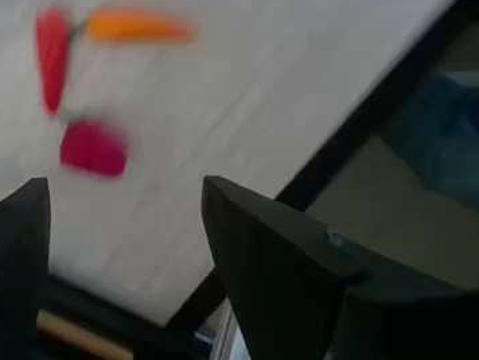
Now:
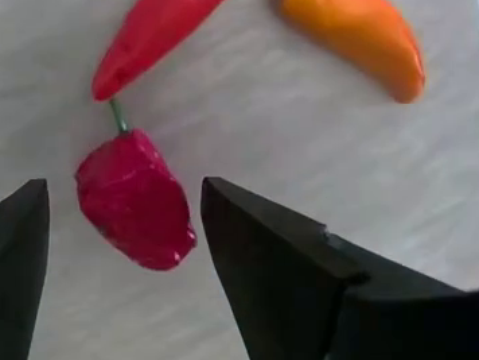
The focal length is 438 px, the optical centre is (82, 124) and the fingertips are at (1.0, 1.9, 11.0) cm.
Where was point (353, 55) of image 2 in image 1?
[141, 38]
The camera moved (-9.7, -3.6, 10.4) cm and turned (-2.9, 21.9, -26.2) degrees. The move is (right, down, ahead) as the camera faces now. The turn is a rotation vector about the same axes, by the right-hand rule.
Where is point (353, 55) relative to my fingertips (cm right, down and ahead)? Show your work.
Same point in image 1: (141, 38)
Lens distortion: small
With the camera's turn undone = (141, 38) rotated by (2.9, -21.9, 26.2) degrees = (15, 12)
Shift in x = 15 - 353 = -338 px
Pixels from centre = 15 - 82 = -67 px
Depth = (focal length * move right - pixels from centre * move ahead) / shift = (438 * (-9.7) - (-67) * 10.4) / (-338) = (-4248.6 - (-696.8)) / (-338) = -3551.8 / (-338) = 10.5 cm
Right of the camera = (x - centre x) * depth / focal length = (353 - 82) * 10.5 / 438 = 6.5 cm
Down from the camera = (y - centre y) * depth / focal length = (55 - 124) * 10.5 / 438 = -1.7 cm
Offset = (right, down, depth) - fingertips = (6.5, -1.7, 10.5) - (1.0, 1.9, 11.0) = (5.5, -3.6, -0.5) cm
Between the fingers? no
